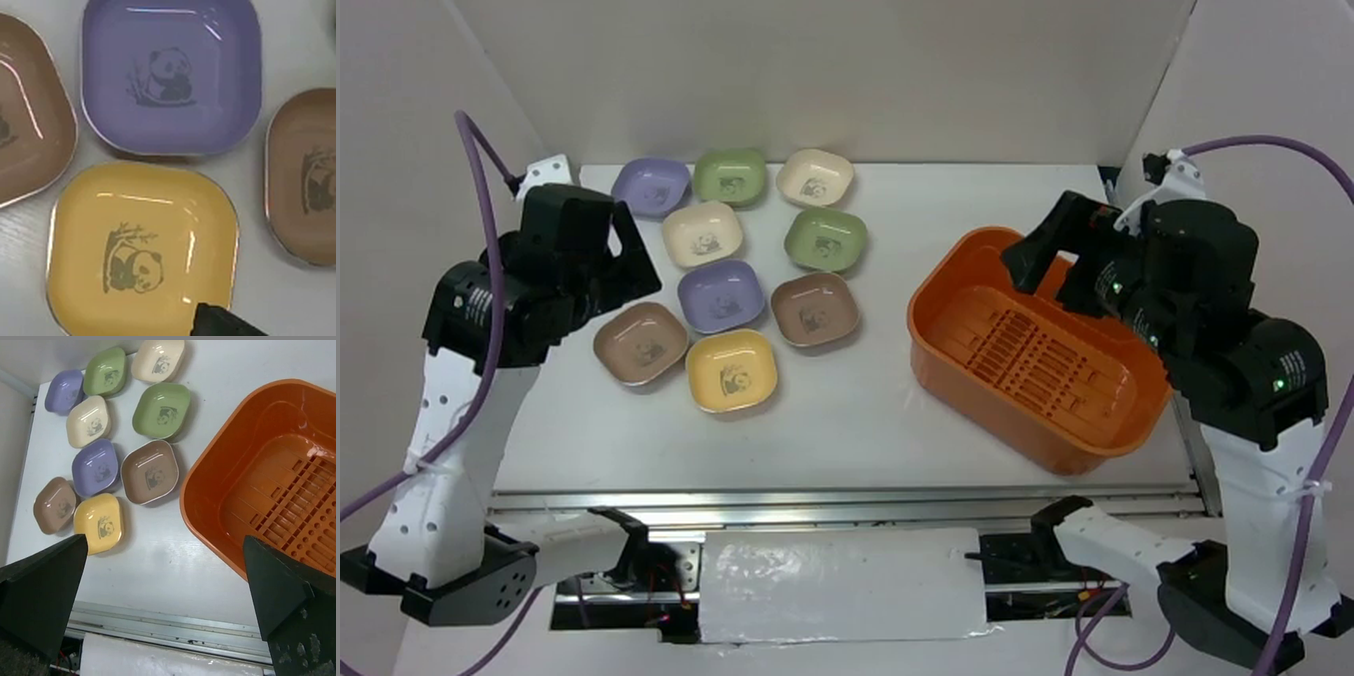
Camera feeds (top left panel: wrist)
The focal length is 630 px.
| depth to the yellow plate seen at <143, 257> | 50.1cm |
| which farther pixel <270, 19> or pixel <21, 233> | Pixel <270, 19> |
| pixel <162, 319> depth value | 49.6cm |
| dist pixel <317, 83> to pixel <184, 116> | 12.0cm |
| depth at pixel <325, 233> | 54.8cm |
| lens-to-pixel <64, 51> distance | 50.9cm |
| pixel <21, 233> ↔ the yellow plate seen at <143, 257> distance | 10.0cm |
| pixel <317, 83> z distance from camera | 56.6cm |
